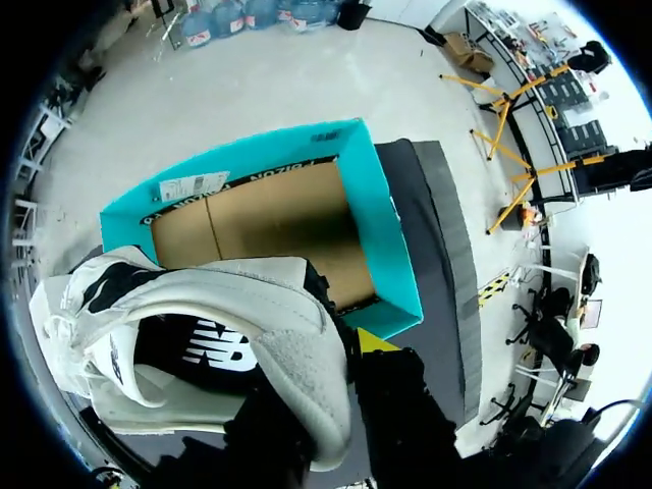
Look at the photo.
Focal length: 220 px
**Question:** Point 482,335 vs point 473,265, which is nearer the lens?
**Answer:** Out of point 482,335 and point 473,265, closest to the camera is point 473,265.

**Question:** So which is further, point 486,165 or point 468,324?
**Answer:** Of point 486,165 and point 468,324, the more distant from the viewpoint is point 486,165.

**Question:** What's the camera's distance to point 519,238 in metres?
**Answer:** From the lens, point 519,238 is about 1.607 meters away.

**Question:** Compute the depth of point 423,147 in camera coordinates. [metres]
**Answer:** Along the camera's viewing axis, point 423,147 is 0.443 meters out.

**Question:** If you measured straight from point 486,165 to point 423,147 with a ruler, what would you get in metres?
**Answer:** Measured in 3D, the distance from point 486,165 to point 423,147 is 1.592 meters.

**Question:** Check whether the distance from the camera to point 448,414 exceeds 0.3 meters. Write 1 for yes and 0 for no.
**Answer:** 1

